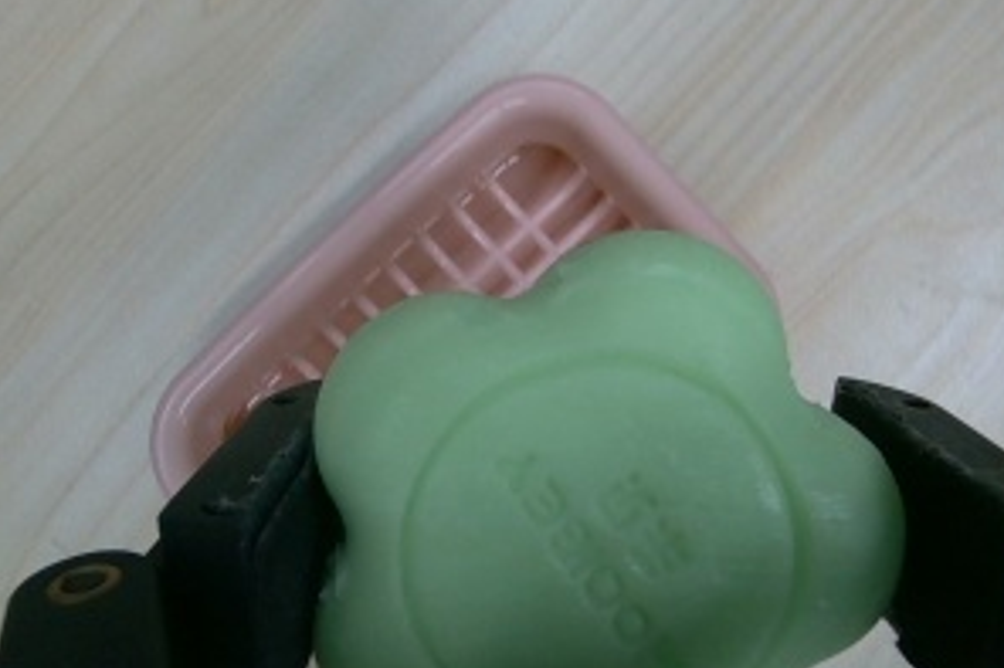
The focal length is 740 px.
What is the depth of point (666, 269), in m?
0.075
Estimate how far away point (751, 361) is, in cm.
7.4
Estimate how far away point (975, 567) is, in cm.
7.2
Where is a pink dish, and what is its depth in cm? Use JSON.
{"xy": [534, 178], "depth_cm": 17.2}
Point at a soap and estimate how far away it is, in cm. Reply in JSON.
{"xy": [619, 554], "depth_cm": 7.1}
